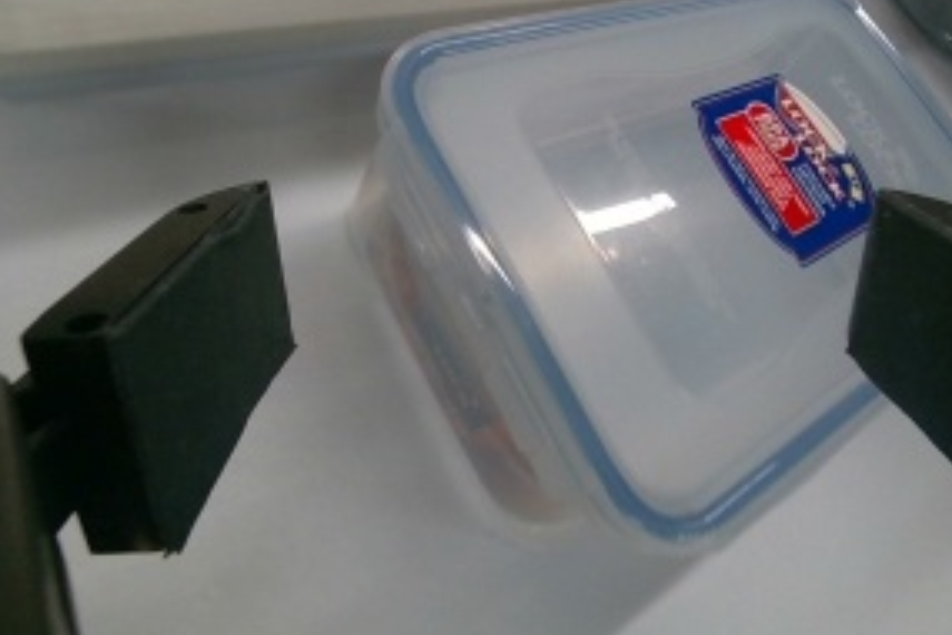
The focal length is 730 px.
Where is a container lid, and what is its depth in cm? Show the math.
Location: (659, 138)
Edges: (558, 15), (851, 418)
Size in the image = sqrt((851 - 558)**2 + (418 - 15)**2) = 498 px
Physical size ~ 12.2 cm
Distance from the camera = focal length * physical size / size in the image = 730 * 12.2 / 498 = 17.9 cm
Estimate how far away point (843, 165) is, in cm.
20.5
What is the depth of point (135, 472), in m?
0.071
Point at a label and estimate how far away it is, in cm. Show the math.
Location: (779, 148)
Edges: (739, 89), (841, 242)
Size in the image = sqrt((841 - 739)**2 + (242 - 89)**2) = 184 px
Physical size ~ 5.0 cm
Distance from the camera = focal length * physical size / size in the image = 730 * 5.0 / 184 = 19.8 cm
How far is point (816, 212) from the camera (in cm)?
19.0
